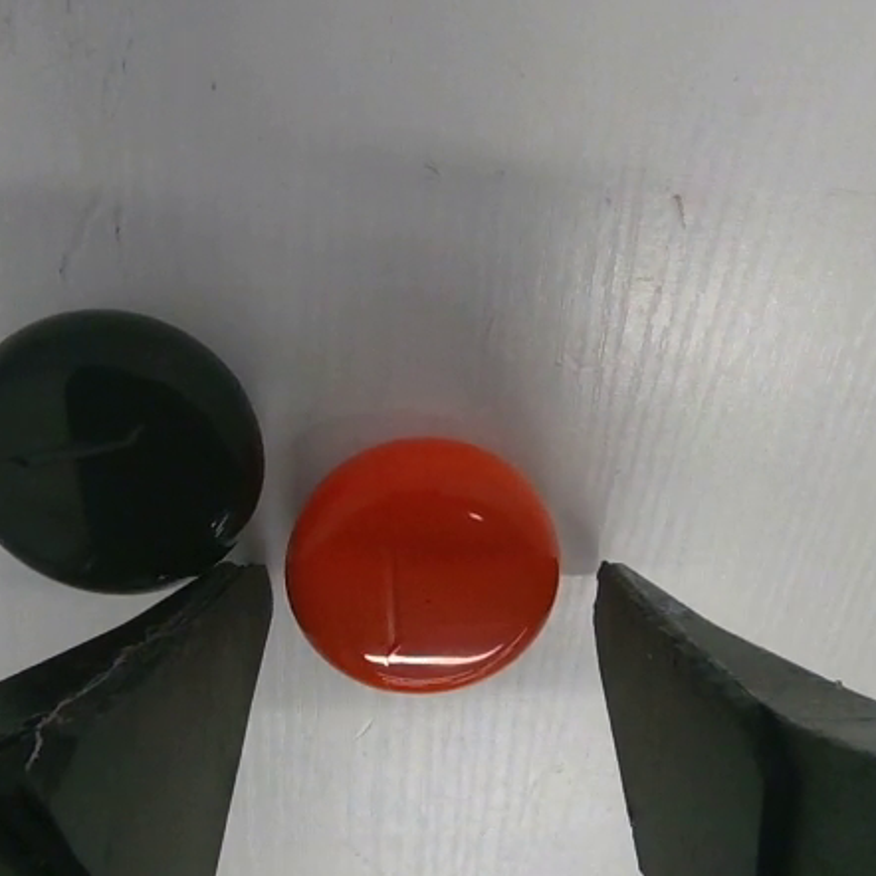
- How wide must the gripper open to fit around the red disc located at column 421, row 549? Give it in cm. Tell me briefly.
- 4.7 cm, roughly.
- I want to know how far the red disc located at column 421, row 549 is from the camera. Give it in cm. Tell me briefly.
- Approximately 12.9 cm.
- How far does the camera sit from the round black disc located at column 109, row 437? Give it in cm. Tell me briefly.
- Depth: 12.0 cm.
